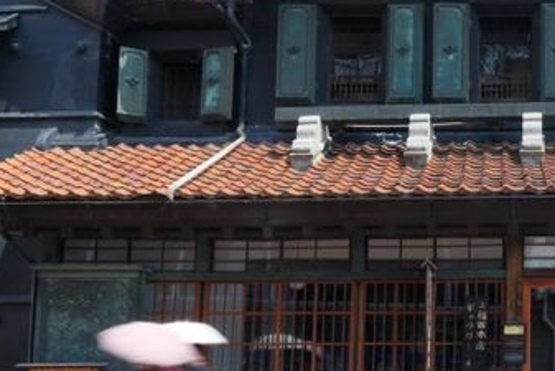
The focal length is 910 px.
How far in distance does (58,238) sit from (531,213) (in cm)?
644

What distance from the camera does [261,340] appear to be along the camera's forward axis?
40.7 ft

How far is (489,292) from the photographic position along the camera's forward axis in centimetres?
1183

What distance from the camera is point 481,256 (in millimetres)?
11855

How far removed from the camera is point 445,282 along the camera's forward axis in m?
11.9

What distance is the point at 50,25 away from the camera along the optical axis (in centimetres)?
1547

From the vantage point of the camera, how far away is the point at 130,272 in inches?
497

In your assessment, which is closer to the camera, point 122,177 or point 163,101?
point 122,177

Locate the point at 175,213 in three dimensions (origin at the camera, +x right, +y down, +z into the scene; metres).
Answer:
(-1.28, 0.36, 12.11)

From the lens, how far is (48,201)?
12.2 meters

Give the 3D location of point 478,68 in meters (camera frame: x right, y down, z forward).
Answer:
(3.09, -1.81, 13.80)

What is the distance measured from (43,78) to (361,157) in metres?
5.57

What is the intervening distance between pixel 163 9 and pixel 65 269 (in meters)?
4.78

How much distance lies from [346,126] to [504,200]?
327 cm

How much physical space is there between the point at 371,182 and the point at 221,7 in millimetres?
4124

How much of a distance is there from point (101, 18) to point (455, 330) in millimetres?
7590

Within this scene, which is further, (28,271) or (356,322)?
(28,271)

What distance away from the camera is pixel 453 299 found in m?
11.9

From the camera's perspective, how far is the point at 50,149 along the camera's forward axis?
1465cm

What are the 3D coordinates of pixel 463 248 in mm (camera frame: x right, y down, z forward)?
(2466, 837, 11946)
